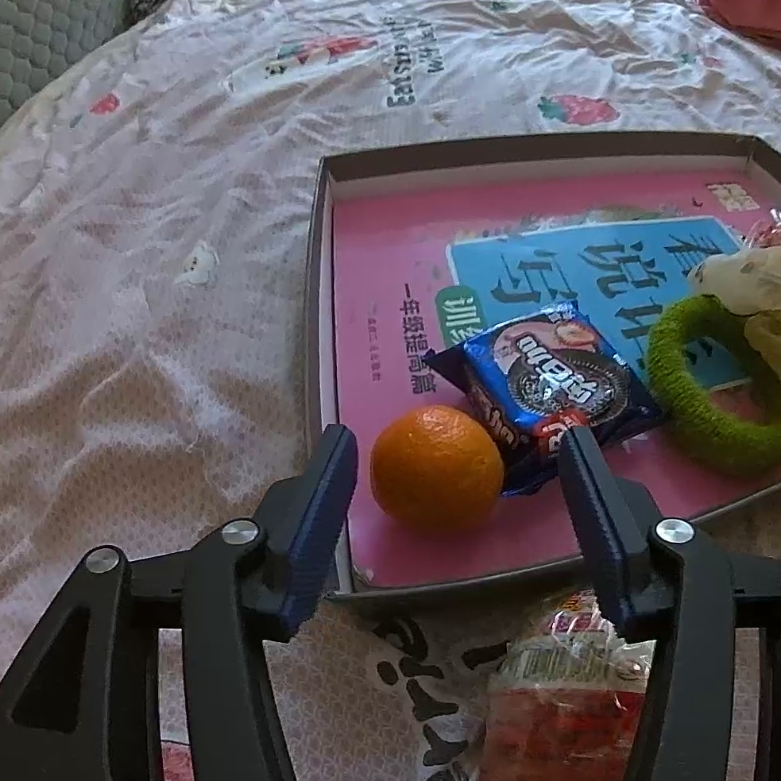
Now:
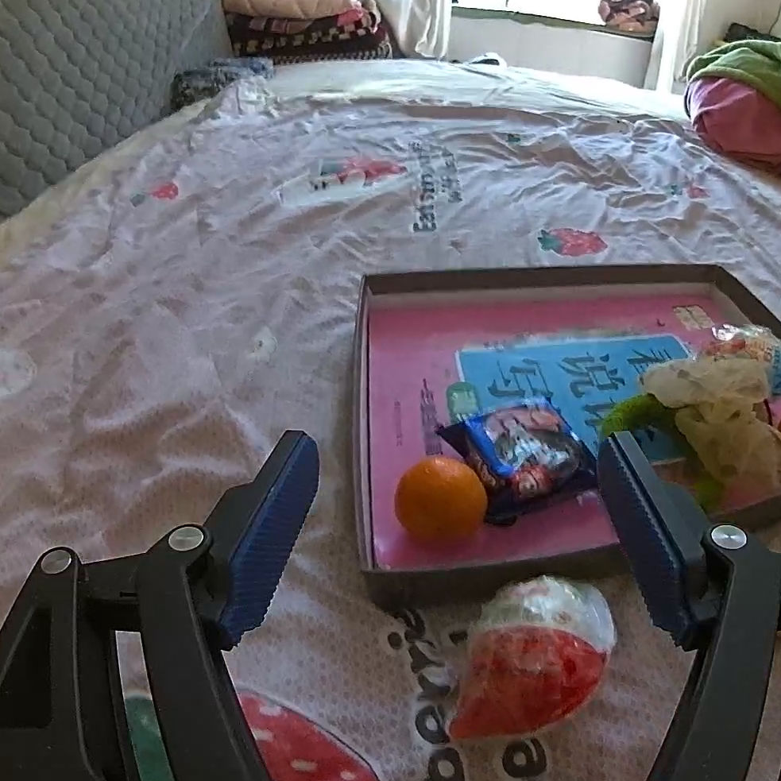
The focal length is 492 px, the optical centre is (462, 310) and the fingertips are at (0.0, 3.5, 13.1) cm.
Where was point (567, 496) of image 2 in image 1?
[614, 447]
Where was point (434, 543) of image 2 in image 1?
[433, 533]
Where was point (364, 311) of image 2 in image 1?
[324, 201]
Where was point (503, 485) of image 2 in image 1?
[525, 442]
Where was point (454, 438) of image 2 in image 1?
[451, 369]
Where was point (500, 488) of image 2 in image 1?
[521, 447]
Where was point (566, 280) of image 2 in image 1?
[577, 151]
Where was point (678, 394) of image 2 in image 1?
[748, 296]
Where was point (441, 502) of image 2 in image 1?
[435, 486]
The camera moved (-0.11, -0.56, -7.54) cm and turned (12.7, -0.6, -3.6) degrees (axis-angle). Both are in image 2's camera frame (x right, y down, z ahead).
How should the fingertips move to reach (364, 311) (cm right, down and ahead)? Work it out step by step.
In image 1: (324, 201)
Lens distortion: too large to triangulate
Estimated depth ≈ 32.9 cm
Right of the camera ≈ -6.7 cm
Down from the camera ≈ 0.1 cm
Offset = (right, down, depth) − fingertips = (-6.7, 0.1, 32.9) − (0.0, 3.5, 13.1) = (-6.7, -3.4, 19.8) cm
Would the fingertips close on that exact spot? no
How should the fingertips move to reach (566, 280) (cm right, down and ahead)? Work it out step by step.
In image 1: (577, 151)
Lens distortion: too large to triangulate
Estimated depth ≈ 37.5 cm
Right of the camera ≈ 8.1 cm
Down from the camera ≈ -2.3 cm
Offset = (right, down, depth) − fingertips = (8.1, -2.3, 37.5) − (0.0, 3.5, 13.1) = (8.1, -5.8, 24.4) cm
Would the fingertips close on that exact spot? no
